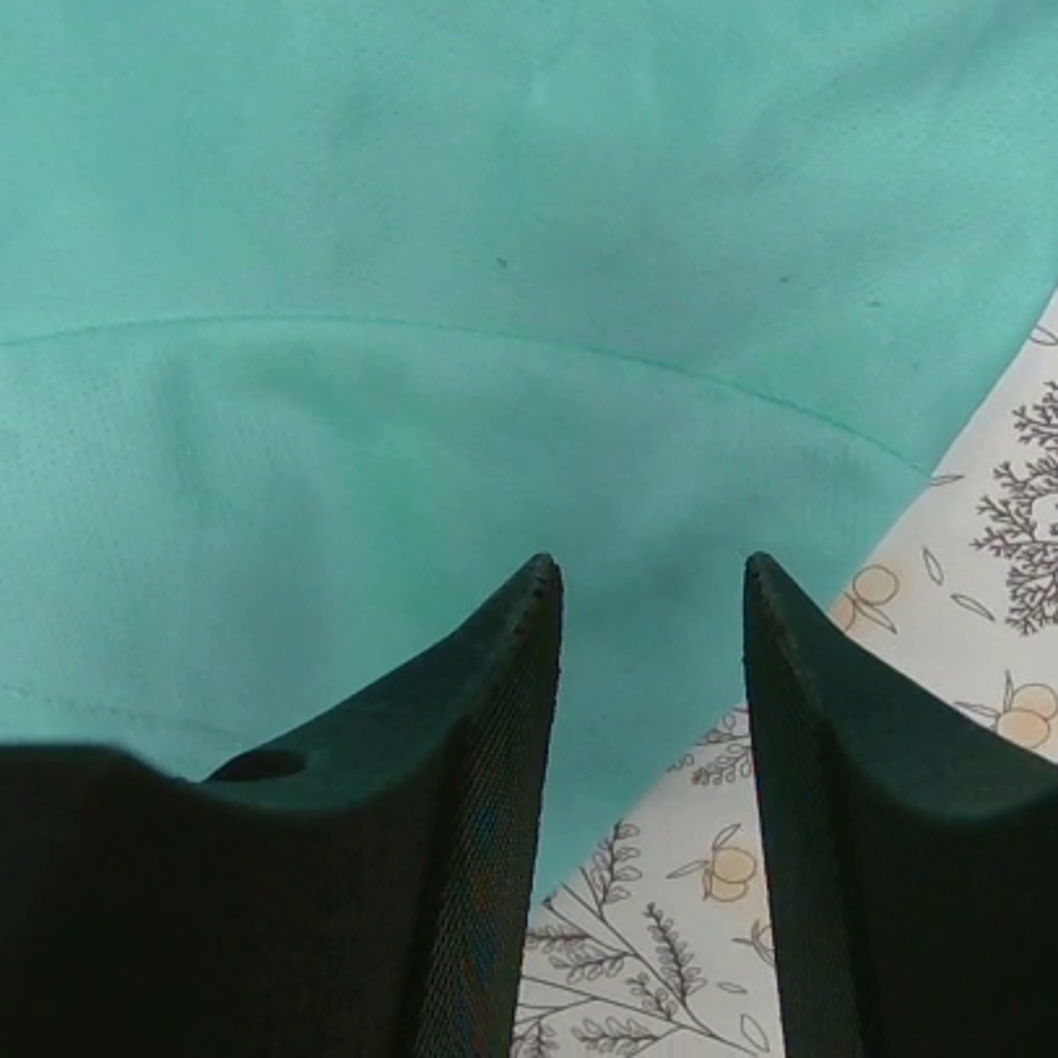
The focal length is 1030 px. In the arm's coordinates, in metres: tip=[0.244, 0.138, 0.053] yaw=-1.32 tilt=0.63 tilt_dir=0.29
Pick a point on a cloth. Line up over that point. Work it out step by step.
Cloth: at (354, 211)
Where the gripper would land: (658, 493)
Error right in the picture ≈ -0.053 m
Error up in the picture ≈ 0.051 m
Picture right, in the arm's axes = (cos(yaw), sin(yaw)) = (cos(-1.32), sin(-1.32)) = (0.248, -0.969)
Picture up, in the arm's axes = (-sin(yaw), cos(yaw)) = (0.969, 0.248)
Move = error right · picture right + error up · picture up = -0.053 · (0.248, -0.969) + 0.051 · (0.969, 0.248) = (0.036, 0.064) m
New position = tip + move = (0.244, 0.138) + (0.036, 0.064) = (0.280, 0.202) m
Distance to move = √(0.036² + 0.064²) = 0.073 m
Already lined up (within 0.02 m)? 0.073 ≥ 0.02, so no
